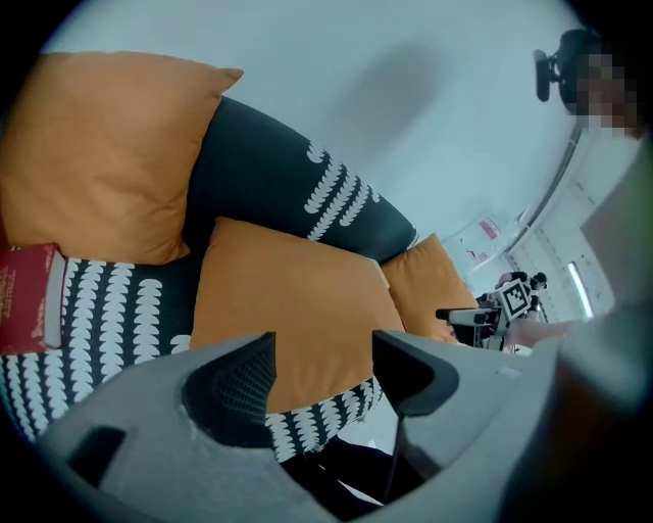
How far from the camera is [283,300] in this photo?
268 millimetres

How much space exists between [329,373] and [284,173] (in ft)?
1.392

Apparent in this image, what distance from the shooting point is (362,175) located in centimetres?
46.3

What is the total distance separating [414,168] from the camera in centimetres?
48.6

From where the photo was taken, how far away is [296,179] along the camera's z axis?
1.152ft

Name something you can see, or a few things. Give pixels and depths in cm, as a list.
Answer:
- pillow (286, 305): 26.6 cm

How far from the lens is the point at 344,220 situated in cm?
49.9

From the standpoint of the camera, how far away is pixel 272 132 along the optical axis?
266 mm

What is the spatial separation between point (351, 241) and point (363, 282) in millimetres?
206

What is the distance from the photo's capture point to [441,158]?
1.548 feet

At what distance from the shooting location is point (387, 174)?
48.4 centimetres

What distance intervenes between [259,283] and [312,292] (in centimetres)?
11.1

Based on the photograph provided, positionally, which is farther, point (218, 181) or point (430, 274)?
point (430, 274)

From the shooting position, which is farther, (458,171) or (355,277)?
(458,171)

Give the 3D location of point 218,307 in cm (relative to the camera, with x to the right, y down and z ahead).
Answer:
(-16.2, 7.3, 19.7)

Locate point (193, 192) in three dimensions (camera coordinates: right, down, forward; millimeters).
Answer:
(-287, -143, 254)

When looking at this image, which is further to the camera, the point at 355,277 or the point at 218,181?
the point at 355,277

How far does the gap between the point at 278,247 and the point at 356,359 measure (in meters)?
0.288
